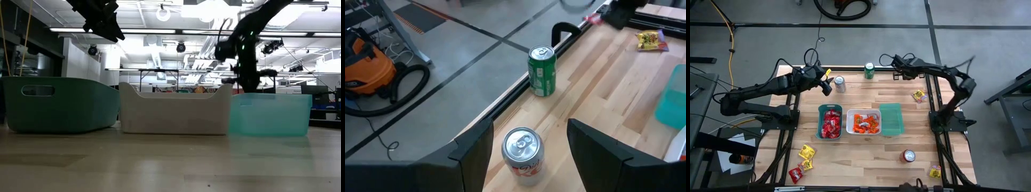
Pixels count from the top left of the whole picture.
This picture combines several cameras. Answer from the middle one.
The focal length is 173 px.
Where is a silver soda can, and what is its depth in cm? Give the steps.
Location: (523, 155)
Opposite edges: (502, 157), (543, 155)
Span in pixels = √((543 - 502)² + (157 - 155)²) = 41 px
True span ≈ 5.9 cm
Distance = focal length × true span / span in pixels = 173 × 5.9 / 41 = 24.9 cm
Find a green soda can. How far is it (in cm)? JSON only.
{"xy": [542, 71], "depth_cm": 37.5}
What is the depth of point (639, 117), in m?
0.377
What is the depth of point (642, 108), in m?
0.389
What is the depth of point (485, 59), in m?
2.000
